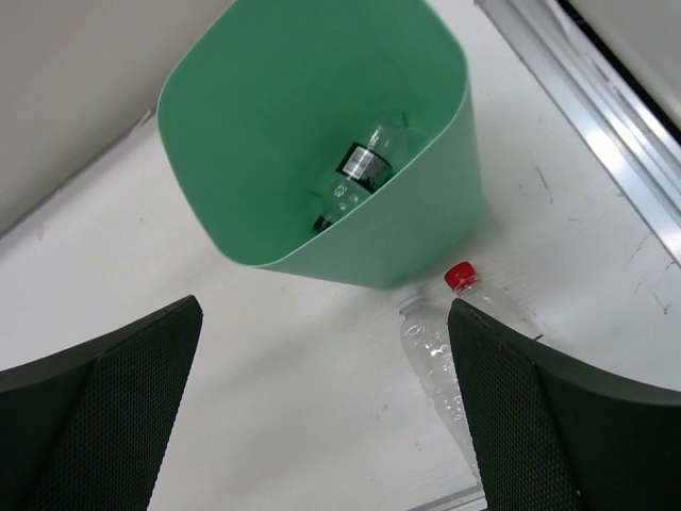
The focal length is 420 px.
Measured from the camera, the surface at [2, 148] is 0.692 m away.
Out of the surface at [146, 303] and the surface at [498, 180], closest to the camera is the surface at [498, 180].
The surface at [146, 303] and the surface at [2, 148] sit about 0.369 m from each other.
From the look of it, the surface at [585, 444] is 0.065 m from the camera.
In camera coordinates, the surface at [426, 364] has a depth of 0.465 m.
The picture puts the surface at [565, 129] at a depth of 0.451 m.
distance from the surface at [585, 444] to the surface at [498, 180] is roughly 0.443 m
